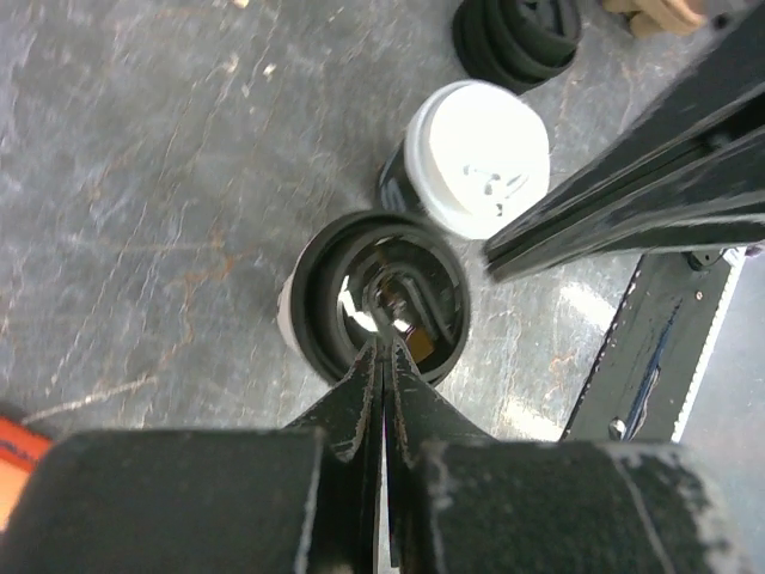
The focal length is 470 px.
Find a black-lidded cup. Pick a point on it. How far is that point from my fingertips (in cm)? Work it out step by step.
Where the fingertips would meet: at (383, 347), depth ≈ 14.9 cm
Black-lidded cup: at (323, 347), depth ≈ 19.3 cm
Forward = object depth - fingertip depth = 19.3 - 14.9 = 4.4 cm
Right of the fingertips ≈ -2.5 cm
Down from the fingertips ≈ 0.6 cm
Distance = √(forward² + right² + down²) = √(4.4² + (-2.5)² + 0.6²) = 5.1 cm
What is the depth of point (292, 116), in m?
0.317
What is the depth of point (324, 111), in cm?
32.6
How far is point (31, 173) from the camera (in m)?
0.255
